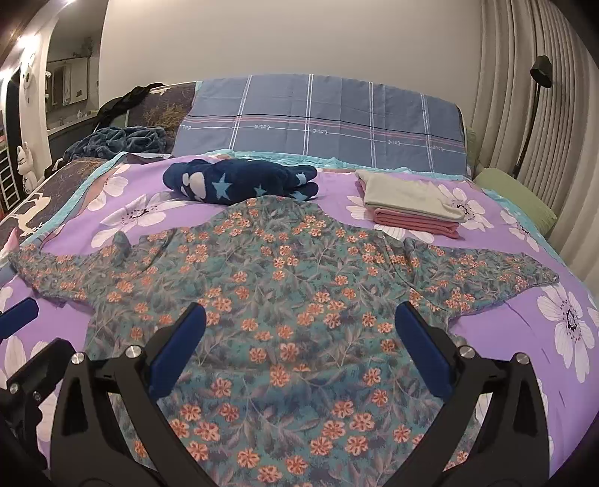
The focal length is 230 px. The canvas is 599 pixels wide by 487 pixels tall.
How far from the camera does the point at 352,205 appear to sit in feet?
1.594

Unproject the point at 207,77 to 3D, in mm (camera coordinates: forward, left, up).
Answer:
(1012, 532, 923)

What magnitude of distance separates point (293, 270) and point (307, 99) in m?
0.944

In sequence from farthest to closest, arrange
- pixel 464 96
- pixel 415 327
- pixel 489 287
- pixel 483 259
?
pixel 464 96
pixel 483 259
pixel 489 287
pixel 415 327

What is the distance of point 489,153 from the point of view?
105.1cm

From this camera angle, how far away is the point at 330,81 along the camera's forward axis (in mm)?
951

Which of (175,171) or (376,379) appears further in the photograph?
(175,171)

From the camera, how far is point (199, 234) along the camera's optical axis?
355 mm

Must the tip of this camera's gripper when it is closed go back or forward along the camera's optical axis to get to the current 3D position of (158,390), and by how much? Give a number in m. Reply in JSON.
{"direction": "back", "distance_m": 0.072}

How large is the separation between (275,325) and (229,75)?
132.9 centimetres

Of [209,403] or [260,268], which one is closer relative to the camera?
[209,403]

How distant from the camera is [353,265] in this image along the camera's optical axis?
0.330 meters

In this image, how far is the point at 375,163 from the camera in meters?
0.969

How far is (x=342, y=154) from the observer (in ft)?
3.120

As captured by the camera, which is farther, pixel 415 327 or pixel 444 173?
pixel 444 173

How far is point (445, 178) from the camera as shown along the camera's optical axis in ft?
3.012

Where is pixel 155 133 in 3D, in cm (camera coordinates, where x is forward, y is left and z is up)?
(90.0, 72.6, 52.5)

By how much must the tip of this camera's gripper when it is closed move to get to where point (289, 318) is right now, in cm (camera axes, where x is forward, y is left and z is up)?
(12.3, 1.2, -5.5)

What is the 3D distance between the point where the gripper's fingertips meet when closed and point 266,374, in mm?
103

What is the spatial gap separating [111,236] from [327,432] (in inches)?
20.32

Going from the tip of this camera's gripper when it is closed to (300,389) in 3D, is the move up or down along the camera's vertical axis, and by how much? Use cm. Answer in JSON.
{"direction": "down", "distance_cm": 9.6}

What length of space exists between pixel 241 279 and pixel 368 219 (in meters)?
0.266

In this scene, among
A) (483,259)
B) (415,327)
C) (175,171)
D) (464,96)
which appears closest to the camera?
(415,327)

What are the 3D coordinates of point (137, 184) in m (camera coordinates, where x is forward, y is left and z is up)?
(0.570, 0.504, 0.166)

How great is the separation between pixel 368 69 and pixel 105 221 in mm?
1400

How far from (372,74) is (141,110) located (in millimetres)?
1350

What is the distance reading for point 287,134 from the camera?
0.929 meters
